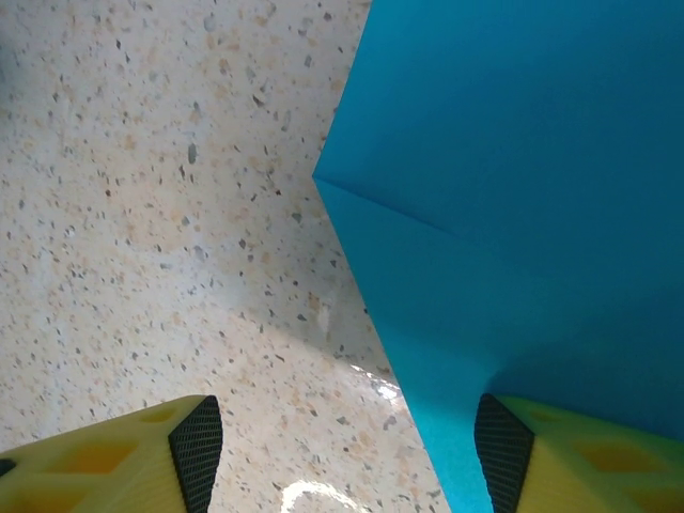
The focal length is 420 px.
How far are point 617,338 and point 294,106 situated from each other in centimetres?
8.4

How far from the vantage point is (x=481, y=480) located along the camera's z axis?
96mm

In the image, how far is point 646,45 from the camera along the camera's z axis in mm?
68

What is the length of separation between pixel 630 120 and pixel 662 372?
1.79 inches

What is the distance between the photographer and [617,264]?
0.075 meters

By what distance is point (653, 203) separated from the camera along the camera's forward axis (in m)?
0.072

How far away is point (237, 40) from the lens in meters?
0.104

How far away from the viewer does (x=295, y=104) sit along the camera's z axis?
10.0cm

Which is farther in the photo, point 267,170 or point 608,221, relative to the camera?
point 267,170

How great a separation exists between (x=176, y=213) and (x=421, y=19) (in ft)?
0.279

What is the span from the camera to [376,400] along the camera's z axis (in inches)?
4.17

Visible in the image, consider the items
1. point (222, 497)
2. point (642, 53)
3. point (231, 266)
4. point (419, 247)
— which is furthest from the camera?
point (222, 497)

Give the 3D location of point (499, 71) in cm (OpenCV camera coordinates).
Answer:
(3.0, -3.6, 7.9)

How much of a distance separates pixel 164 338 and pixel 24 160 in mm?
90

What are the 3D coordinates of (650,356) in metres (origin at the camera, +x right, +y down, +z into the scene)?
(0.056, 0.017, 0.075)

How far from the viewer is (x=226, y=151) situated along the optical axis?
11.2cm

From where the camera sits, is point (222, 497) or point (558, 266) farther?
point (222, 497)

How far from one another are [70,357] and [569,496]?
0.181 m

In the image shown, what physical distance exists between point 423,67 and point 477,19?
0.013 meters

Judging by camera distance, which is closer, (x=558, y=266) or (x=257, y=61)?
(x=558, y=266)

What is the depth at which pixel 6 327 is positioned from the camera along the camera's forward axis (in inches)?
7.43

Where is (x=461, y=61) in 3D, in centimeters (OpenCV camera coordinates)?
(2.3, -3.9, 8.1)

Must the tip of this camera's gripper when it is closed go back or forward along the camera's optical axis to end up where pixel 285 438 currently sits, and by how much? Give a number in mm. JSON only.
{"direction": "forward", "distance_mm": 30}

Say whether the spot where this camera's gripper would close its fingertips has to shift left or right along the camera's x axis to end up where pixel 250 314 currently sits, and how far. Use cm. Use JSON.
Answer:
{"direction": "left", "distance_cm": 2.8}

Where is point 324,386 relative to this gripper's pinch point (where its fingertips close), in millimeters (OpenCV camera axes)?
(-7, -1, 20)

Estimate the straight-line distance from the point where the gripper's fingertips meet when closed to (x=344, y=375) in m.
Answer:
0.017

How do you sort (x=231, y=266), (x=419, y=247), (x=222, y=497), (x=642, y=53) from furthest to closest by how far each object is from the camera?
(x=222, y=497), (x=231, y=266), (x=419, y=247), (x=642, y=53)
